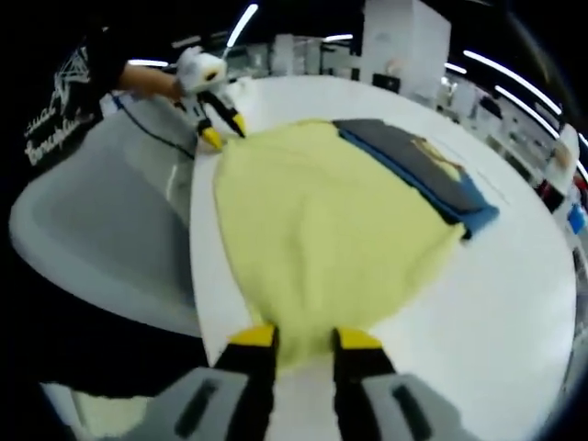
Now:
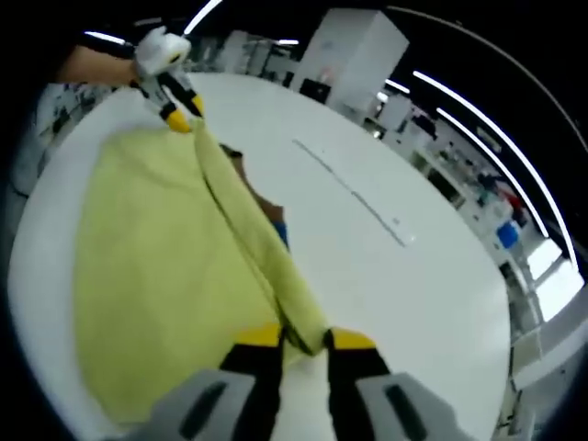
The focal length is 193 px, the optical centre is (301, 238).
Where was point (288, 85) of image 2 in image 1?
[358, 80]
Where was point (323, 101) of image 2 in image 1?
[397, 92]
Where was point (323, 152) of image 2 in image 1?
[448, 142]
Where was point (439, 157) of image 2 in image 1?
[510, 139]
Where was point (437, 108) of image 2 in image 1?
[496, 86]
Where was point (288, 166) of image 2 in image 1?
[441, 152]
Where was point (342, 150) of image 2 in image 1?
[454, 141]
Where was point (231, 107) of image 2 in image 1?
[364, 106]
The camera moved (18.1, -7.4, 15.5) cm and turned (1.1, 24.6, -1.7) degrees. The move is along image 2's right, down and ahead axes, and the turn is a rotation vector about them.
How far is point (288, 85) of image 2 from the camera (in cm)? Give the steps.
Same point in image 1: (358, 80)
Lens distortion: too large to triangulate
Depth by eye ≈ 254.9 cm
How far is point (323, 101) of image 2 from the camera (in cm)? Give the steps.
Same point in image 1: (397, 92)
Lens distortion: too large to triangulate
Depth by eye ≈ 213.8 cm
